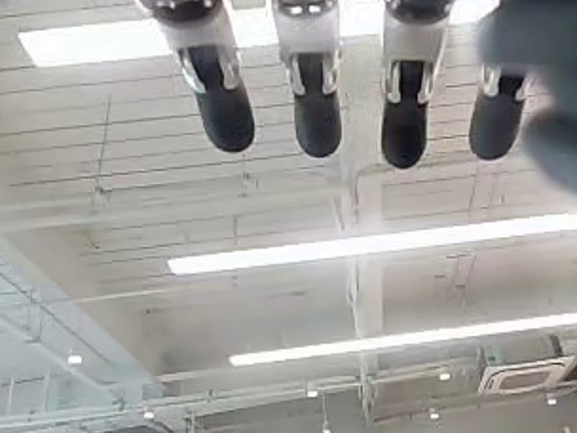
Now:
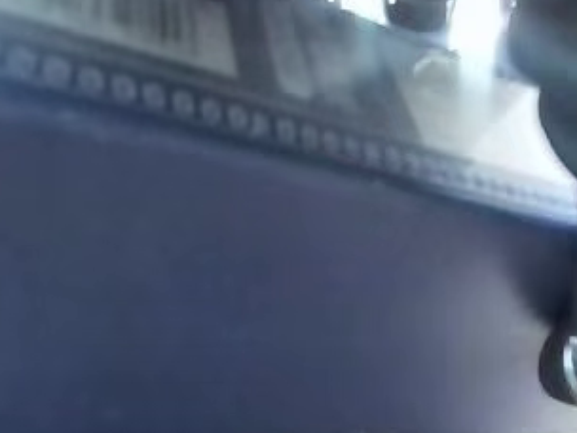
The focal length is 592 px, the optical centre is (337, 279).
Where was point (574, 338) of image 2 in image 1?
on the gripper
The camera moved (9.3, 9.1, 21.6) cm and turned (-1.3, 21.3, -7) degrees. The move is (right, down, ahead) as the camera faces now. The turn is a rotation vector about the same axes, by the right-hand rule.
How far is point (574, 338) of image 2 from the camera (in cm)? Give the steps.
Same point in image 1: it moves with the camera, so can't triangulate
Depth by eye ≈ 8.6 cm
